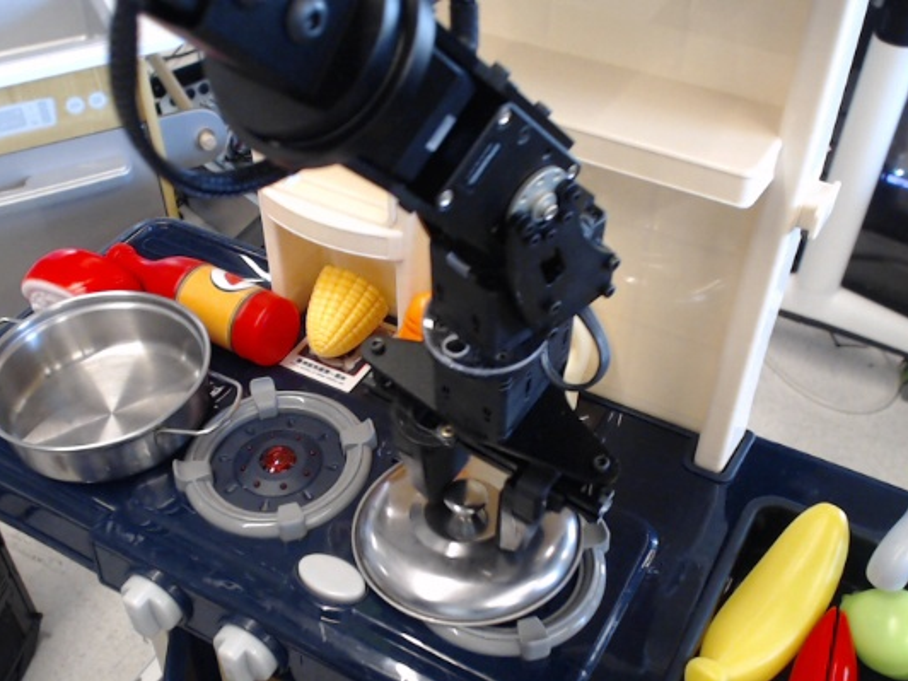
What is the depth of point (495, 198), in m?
0.250
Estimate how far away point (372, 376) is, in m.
0.386
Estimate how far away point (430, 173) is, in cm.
23.7
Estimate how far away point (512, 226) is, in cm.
25.5
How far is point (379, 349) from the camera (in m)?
0.371
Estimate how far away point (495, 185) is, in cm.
24.6
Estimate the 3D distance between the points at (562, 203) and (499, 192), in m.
0.022
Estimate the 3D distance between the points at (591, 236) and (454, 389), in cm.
7.0
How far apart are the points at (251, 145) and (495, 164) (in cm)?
6.1
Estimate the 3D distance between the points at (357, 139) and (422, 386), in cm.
17.3
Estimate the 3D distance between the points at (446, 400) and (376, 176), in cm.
13.0
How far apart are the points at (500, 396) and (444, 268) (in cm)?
5.0
